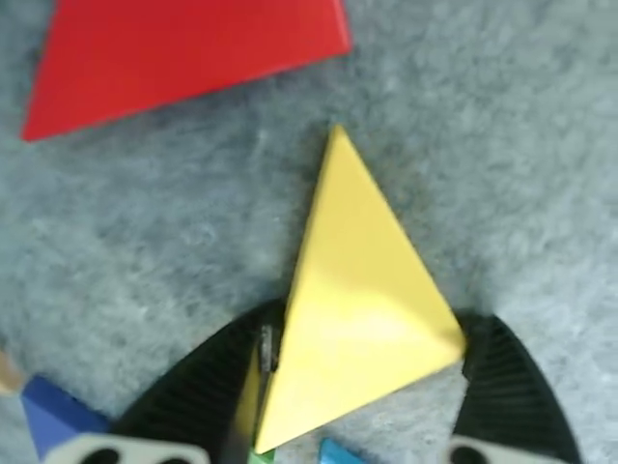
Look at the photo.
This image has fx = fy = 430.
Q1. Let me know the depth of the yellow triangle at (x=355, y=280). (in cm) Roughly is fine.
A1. The camera is separated from the yellow triangle at (x=355, y=280) by 10 centimeters.

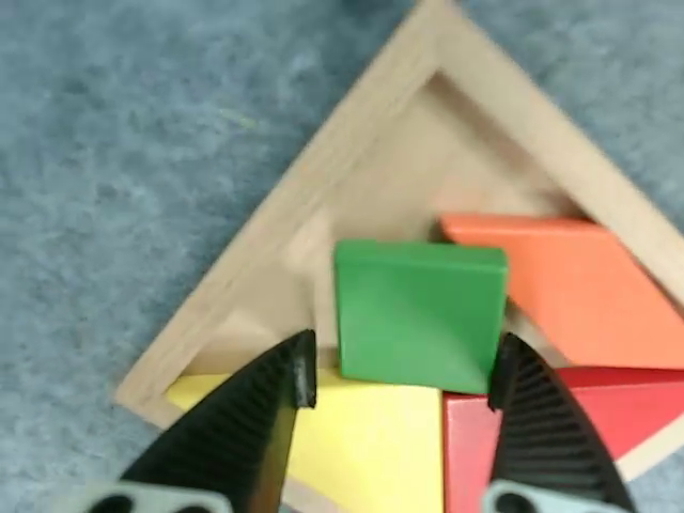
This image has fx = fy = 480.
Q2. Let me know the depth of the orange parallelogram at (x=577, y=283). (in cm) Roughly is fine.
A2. The camera is separated from the orange parallelogram at (x=577, y=283) by 11 centimeters.

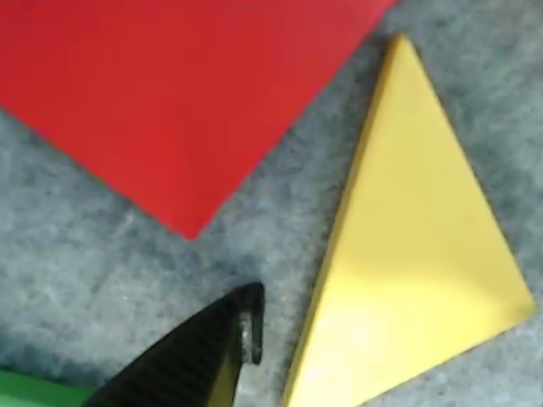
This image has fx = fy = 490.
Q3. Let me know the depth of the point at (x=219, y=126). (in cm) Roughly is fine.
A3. The camera is separated from the point at (x=219, y=126) by 10 centimeters.

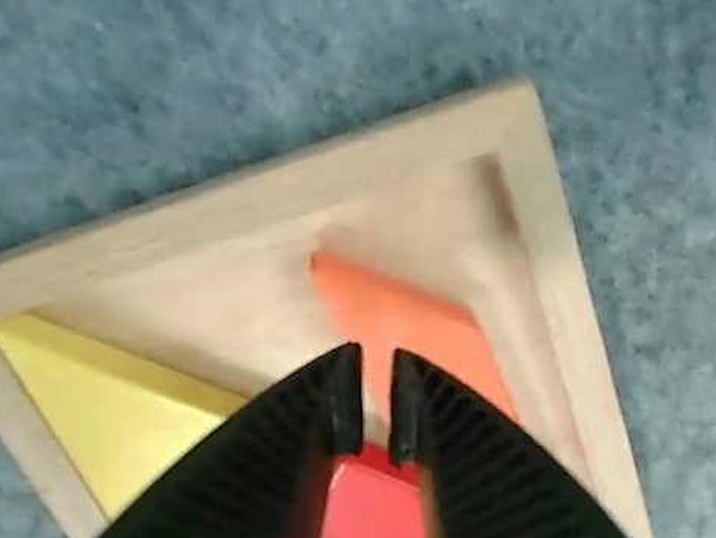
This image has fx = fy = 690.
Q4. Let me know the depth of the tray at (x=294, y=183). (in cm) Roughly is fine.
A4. The camera is separated from the tray at (x=294, y=183) by 12 centimeters.

